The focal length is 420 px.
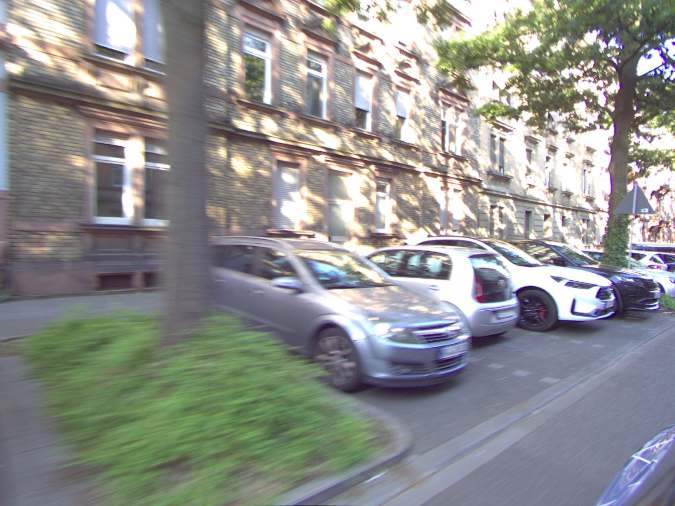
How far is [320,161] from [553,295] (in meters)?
8.07

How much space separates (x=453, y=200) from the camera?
61.8 feet

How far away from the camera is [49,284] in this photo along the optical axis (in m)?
8.07

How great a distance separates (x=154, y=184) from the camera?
14.2 meters

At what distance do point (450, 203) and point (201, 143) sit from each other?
16857mm

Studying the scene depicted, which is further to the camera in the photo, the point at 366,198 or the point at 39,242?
the point at 366,198

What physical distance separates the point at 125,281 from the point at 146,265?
57 cm

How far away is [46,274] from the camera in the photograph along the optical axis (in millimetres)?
8035

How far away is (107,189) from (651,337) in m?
14.3

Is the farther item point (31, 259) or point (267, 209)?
point (267, 209)

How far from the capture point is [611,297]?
7.69 m

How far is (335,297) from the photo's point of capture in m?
4.37

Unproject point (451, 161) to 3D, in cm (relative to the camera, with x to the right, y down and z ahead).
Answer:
(492, -387, 1865)

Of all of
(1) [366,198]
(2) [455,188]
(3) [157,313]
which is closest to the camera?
(3) [157,313]

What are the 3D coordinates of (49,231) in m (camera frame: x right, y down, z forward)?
(-5.84, -0.42, 8.12)

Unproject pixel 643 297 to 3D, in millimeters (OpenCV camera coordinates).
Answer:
(6365, 890, 9229)

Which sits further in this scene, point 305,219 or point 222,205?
point 305,219

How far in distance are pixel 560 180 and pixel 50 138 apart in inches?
1124

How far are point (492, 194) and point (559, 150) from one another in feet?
32.3

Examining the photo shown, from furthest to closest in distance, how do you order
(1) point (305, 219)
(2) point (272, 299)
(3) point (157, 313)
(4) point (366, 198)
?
1. (4) point (366, 198)
2. (1) point (305, 219)
3. (3) point (157, 313)
4. (2) point (272, 299)

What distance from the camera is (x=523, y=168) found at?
24.2 m

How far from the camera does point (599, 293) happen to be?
7400 millimetres

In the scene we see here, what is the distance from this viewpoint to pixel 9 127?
7.73 meters
